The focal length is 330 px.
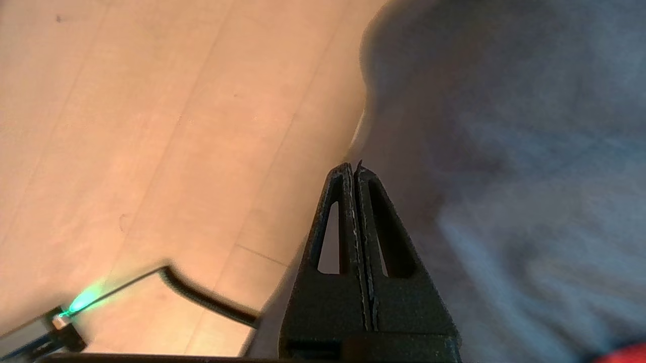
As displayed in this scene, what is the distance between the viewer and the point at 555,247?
12.7 cm

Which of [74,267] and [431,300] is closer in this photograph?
[431,300]

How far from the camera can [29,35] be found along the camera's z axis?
2.210 feet

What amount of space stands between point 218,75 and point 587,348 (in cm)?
73.4

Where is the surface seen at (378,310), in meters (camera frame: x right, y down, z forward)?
(0.013, 0.028, 0.074)

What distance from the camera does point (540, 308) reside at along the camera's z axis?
12.7 centimetres

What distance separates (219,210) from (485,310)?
25.59 inches

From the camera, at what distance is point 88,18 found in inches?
26.84

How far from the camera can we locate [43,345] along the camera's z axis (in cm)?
65.4

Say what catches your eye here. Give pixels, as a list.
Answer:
- bed [504,126]

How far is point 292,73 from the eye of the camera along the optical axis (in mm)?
726

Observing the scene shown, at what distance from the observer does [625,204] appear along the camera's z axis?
0.122 metres

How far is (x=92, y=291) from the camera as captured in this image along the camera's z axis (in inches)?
27.03

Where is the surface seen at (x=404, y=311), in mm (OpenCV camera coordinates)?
(18, 29, 74)

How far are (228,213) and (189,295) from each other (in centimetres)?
19.6

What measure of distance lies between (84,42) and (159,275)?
512 mm

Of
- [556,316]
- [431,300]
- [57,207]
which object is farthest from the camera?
[57,207]

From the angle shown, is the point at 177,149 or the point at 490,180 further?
the point at 177,149
